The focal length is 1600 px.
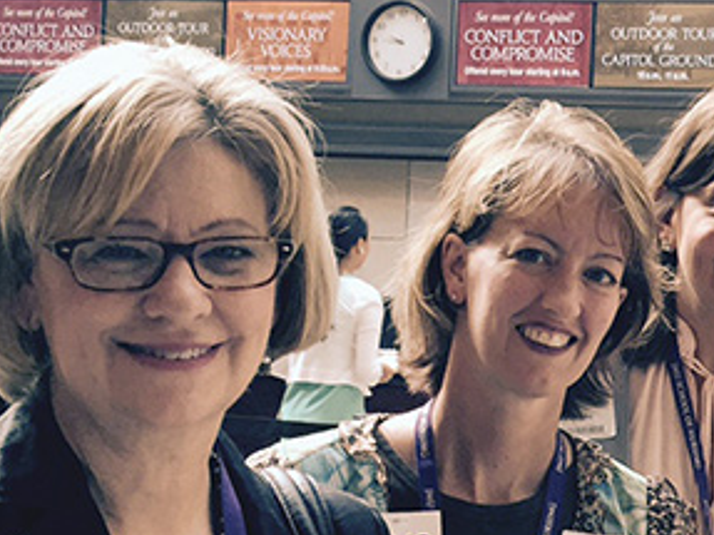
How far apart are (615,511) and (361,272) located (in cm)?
901

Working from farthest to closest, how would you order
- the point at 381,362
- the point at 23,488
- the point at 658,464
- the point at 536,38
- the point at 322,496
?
1. the point at 536,38
2. the point at 381,362
3. the point at 658,464
4. the point at 322,496
5. the point at 23,488

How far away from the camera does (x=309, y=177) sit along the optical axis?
5.85 ft

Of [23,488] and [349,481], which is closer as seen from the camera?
[23,488]

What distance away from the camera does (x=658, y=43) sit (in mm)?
10050

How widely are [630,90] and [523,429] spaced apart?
8161 millimetres

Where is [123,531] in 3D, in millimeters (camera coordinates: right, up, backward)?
(-235, -267, -1662)

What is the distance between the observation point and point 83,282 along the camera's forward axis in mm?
1638

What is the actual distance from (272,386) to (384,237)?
3.50m

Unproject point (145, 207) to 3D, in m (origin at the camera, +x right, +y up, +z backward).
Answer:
(-0.21, 0.06, -1.64)

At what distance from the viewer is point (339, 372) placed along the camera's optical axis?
22.8 feet

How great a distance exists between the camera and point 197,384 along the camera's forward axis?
5.46ft

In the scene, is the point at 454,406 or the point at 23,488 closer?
the point at 23,488

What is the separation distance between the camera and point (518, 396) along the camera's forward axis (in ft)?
7.24

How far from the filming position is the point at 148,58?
170 centimetres

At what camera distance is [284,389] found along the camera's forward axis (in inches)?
306

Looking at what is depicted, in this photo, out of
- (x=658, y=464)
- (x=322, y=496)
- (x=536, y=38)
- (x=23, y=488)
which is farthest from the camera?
(x=536, y=38)

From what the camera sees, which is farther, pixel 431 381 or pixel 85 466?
pixel 431 381

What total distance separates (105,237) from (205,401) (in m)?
0.20

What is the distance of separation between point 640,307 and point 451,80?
27.2ft

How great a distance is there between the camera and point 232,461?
5.96 ft

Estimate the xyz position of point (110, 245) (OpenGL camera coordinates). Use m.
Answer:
(-0.24, 0.02, -1.64)
